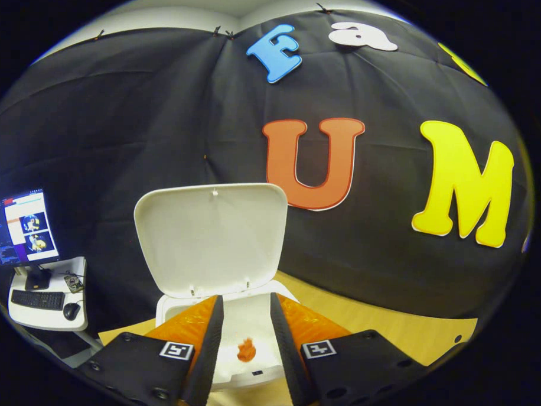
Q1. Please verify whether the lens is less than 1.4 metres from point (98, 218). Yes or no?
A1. yes

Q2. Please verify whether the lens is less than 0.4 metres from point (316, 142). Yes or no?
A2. no

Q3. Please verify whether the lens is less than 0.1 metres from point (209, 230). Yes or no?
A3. no

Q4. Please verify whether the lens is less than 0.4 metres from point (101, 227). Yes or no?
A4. no

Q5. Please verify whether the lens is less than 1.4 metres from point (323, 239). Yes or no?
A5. yes

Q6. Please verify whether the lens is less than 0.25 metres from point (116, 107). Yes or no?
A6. no

